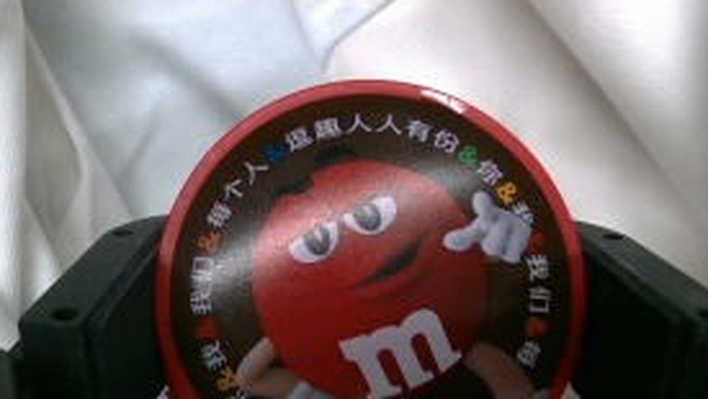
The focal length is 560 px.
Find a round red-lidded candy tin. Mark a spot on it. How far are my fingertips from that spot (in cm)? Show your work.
Where the fingertips would meet: at (374, 265), depth ≈ 11.2 cm
Round red-lidded candy tin: at (372, 299), depth ≈ 7.3 cm
Forward = object depth - fingertip depth = 7.3 - 11.2 = -3.9 cm
Right of the fingertips ≈ -0.4 cm
Down from the fingertips ≈ 0.4 cm
Distance = sqrt(forward^2 + right^2 + down^2) = sqrt((-3.9)^2 + (-0.4)^2 + 0.4^2) = 3.9 cm
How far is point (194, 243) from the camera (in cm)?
7.4
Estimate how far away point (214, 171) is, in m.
0.073
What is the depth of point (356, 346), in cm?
7.3
